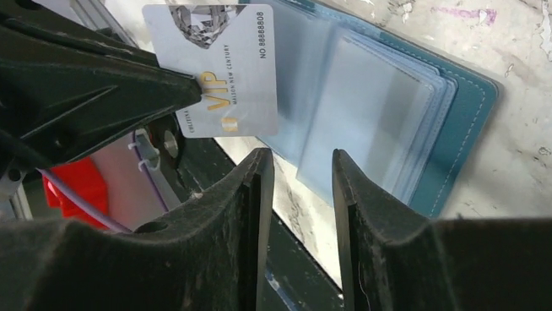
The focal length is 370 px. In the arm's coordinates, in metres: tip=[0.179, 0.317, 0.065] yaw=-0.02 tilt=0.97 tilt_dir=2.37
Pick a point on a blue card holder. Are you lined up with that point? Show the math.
Blue card holder: pixel (353, 69)
Where the gripper would land if lowered vertically: (368, 132)
Offset right in the picture ≈ -0.010 m
Offset up in the picture ≈ 0.030 m
Picture right, in the arm's axes = (cos(yaw), sin(yaw)) = (cos(-0.02), sin(-0.02)) = (1.000, -0.020)
Picture up, in the arm's axes = (-sin(yaw), cos(yaw)) = (0.020, 1.000)
Move = offset right × picture right + offset up × picture up = -0.010 × (1.000, -0.020) + 0.030 × (0.020, 1.000) = (-0.009, 0.030) m
Target = tip + move = (0.179, 0.317) + (-0.009, 0.030) = (0.170, 0.347) m
Distance to move = √((-0.009)² + 0.030²) = 0.031 m
Lined up (within 0.02 m)? 0.031 ≥ 0.02, so no
